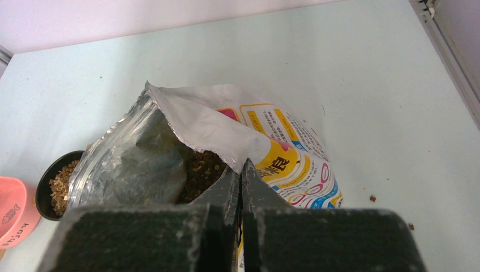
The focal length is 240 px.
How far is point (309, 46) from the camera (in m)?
0.555
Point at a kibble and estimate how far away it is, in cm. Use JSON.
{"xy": [59, 183], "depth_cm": 43.7}
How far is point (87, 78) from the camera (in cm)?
63.0
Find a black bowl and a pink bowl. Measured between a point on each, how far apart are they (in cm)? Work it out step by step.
Black bowl: pixel (44, 190), depth ≈ 44.3 cm
Pink bowl: pixel (18, 212), depth ≈ 45.3 cm
Gap across the image ≈ 7.1 cm
Depth gap = 45.3 - 44.3 = 1.0 cm
Total distance = sqrt(gap across the image^2 + depth gap^2) = sqrt(7.1^2 + 1.0^2) = 7.2 cm
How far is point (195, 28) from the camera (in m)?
0.649
